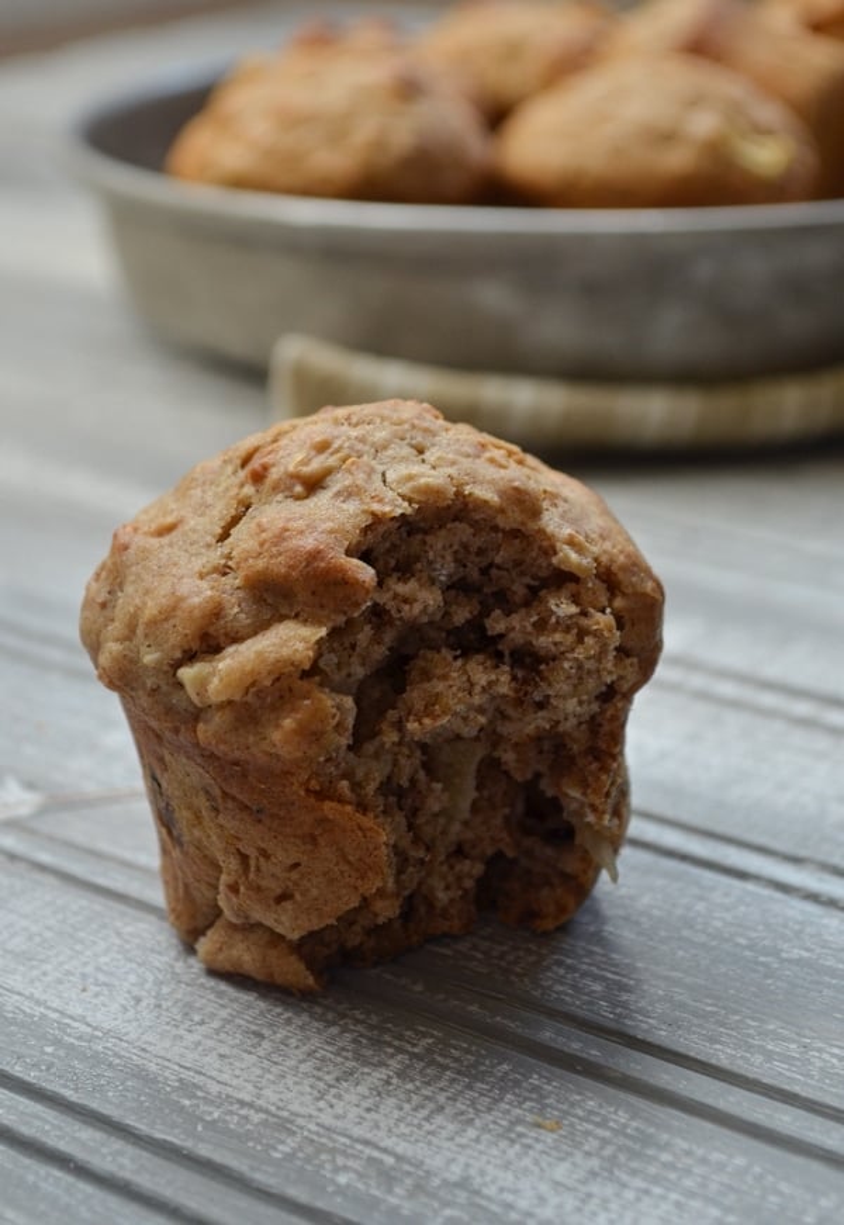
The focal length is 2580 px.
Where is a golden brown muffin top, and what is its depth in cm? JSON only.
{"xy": [310, 544], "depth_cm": 29.3}
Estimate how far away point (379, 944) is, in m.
0.316
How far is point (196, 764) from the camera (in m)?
0.300
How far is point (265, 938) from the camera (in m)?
0.310
